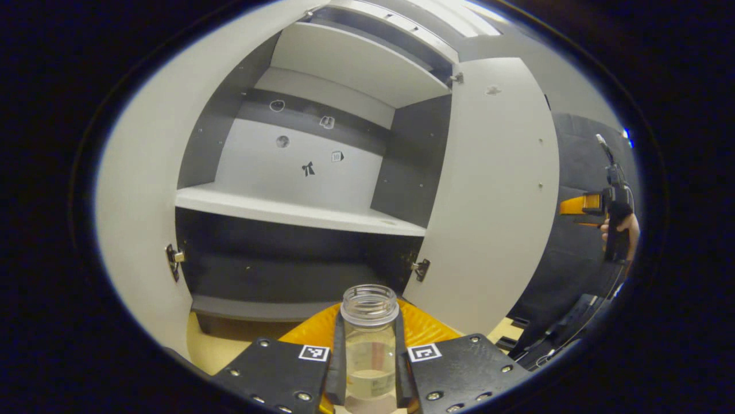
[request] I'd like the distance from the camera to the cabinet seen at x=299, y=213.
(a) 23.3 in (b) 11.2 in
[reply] b
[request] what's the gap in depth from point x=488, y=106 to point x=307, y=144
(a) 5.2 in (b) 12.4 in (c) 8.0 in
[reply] c
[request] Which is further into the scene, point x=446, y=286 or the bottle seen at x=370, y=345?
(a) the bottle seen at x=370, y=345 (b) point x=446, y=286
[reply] b
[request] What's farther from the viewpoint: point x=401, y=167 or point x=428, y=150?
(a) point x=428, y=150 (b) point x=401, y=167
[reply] b
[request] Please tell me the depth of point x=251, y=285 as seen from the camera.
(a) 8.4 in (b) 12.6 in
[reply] b
